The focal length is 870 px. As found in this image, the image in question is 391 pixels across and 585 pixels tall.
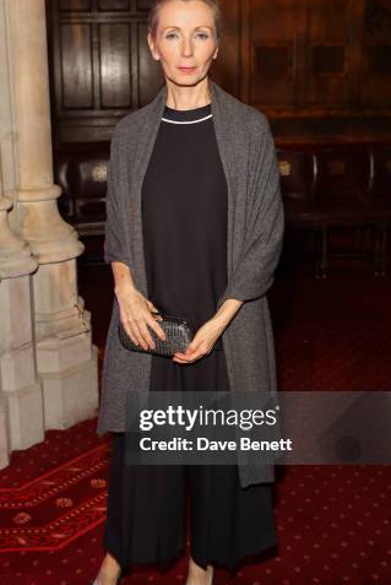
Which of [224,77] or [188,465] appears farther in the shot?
[224,77]

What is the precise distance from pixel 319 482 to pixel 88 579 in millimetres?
1308

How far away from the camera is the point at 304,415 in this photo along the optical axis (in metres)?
4.94

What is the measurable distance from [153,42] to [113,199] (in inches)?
19.5

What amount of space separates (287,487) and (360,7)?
8.61m

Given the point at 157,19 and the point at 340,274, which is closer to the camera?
the point at 157,19

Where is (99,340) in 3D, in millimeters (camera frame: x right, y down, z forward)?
(-674, 337, 6104)

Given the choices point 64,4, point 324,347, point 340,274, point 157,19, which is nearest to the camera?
point 157,19

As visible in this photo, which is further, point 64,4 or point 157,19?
point 64,4

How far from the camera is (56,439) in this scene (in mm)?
4558

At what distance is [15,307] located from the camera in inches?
170

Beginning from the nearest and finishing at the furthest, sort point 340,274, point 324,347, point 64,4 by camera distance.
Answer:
point 324,347
point 340,274
point 64,4

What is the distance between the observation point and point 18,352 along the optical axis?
4.35 meters

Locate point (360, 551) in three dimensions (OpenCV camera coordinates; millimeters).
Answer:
(678, 1060, 3557)

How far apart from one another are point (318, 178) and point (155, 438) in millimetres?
5740

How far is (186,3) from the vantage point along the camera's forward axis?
98.4 inches

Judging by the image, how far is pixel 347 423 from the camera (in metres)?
4.83

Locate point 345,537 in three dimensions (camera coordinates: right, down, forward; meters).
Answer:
(0.63, 1.03, 3.65)

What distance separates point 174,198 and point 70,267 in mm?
2126

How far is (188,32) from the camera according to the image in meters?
2.51

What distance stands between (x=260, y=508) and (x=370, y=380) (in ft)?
8.30

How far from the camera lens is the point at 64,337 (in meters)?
4.64

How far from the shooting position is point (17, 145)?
175 inches
